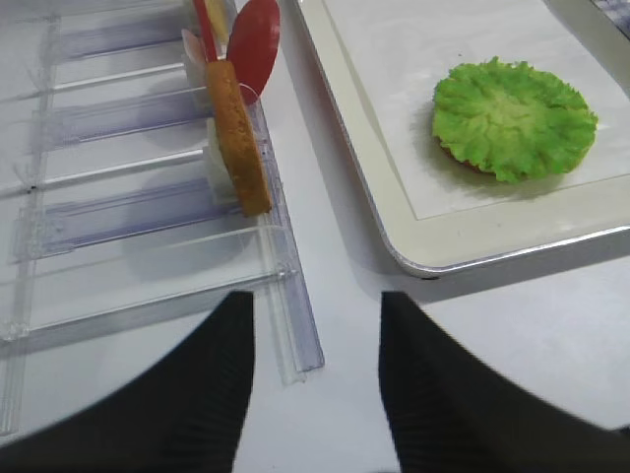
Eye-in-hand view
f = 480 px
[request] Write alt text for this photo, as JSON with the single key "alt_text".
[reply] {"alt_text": "A robot gripper above a white surface, with a clear rack holding upright toy food pieces on the left and a ruffled green lettuce-like piece on a pale tray on the right."}
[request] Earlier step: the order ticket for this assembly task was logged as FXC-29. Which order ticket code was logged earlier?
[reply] FXC-29
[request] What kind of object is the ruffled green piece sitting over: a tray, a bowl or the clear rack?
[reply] A tray
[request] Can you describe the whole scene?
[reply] Two dark gripper fingers reach in from the bottom over a white surface. On the left, a clear rack holds red, orange-brown and pale pieces standing upright. On the right, a ruffled green piece that looks like lettuce lies on a brown item in a pale, paper-lined tray.
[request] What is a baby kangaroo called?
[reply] A joey
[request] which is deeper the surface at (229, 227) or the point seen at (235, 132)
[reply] the surface at (229, 227)
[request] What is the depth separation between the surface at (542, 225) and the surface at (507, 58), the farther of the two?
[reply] about 0.107 meters
